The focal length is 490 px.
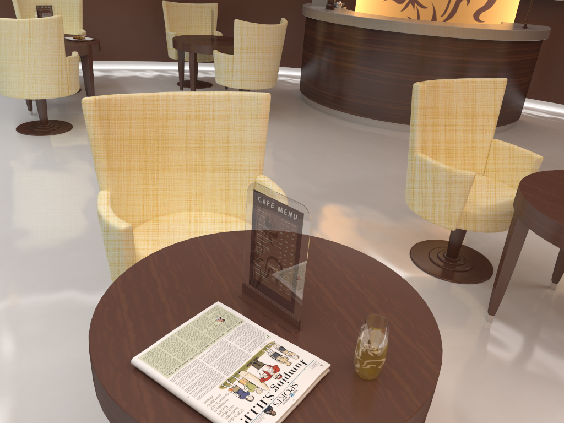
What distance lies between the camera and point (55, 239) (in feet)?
9.14

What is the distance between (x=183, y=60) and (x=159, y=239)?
14.5 feet

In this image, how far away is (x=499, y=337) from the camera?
2.30 meters

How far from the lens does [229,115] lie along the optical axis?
2072 mm

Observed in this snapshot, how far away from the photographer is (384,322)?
41.3 inches

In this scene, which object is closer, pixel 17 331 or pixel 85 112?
pixel 85 112

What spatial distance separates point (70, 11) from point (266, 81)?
2610 millimetres

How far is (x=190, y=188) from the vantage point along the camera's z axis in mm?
2180

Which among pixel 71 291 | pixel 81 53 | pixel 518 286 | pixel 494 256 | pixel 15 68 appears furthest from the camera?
pixel 81 53

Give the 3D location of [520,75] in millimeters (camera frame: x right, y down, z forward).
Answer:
(2561, -1460, 5252)

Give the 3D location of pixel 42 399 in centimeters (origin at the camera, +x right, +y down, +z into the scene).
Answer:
(-88, 69, 179)

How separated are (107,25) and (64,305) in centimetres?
573

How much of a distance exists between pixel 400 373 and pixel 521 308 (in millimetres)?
1721

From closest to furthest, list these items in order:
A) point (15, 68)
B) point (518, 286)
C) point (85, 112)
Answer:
1. point (85, 112)
2. point (518, 286)
3. point (15, 68)

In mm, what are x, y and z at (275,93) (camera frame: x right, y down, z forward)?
(-91, -1562, 6458)

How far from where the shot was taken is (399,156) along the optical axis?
4524mm

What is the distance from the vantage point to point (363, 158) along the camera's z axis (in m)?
4.40

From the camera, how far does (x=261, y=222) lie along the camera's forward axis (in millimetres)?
1192

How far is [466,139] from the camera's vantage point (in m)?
2.89

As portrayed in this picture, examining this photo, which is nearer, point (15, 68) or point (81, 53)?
point (15, 68)

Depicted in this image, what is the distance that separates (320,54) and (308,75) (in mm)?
383

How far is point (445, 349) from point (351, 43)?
3.81m

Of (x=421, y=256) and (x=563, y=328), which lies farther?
(x=421, y=256)
